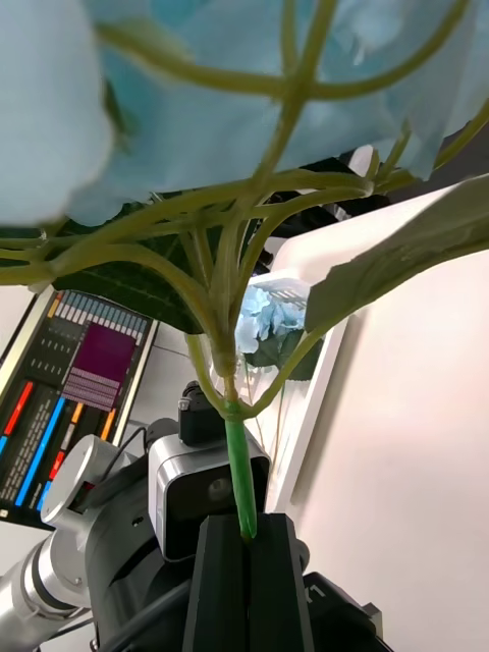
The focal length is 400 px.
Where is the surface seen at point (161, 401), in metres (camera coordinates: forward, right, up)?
(2.262, -0.439, -0.421)

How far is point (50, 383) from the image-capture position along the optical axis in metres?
1.85

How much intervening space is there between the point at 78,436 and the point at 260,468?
184.1cm

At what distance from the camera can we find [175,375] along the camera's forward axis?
7.490ft

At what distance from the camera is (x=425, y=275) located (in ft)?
1.67

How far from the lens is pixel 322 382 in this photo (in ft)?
1.92

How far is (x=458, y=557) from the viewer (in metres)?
0.35

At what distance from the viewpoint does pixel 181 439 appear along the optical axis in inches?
5.88

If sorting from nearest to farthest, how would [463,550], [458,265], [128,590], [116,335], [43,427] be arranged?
[128,590]
[463,550]
[458,265]
[43,427]
[116,335]

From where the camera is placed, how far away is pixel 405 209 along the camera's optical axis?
594 mm

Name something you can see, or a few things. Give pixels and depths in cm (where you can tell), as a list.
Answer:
- monitor (83, 376): 191.9 cm
- blue flower (254, 123)

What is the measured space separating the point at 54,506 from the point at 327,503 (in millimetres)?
377

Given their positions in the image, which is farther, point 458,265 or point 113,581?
point 458,265

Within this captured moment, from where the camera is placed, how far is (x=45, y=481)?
165.1cm

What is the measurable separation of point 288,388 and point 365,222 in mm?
317

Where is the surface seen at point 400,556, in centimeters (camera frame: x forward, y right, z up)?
(40.3, 16.4, -23.4)

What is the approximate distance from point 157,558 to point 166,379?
2124 millimetres

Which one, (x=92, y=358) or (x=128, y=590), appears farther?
(x=92, y=358)
